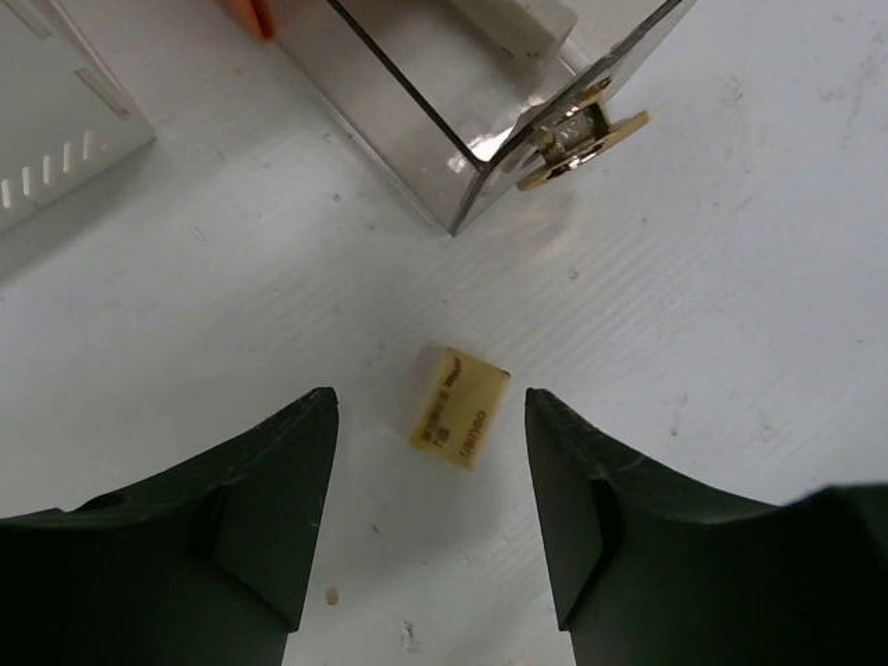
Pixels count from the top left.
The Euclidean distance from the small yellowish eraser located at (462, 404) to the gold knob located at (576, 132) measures three inches.
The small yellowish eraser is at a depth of six inches.
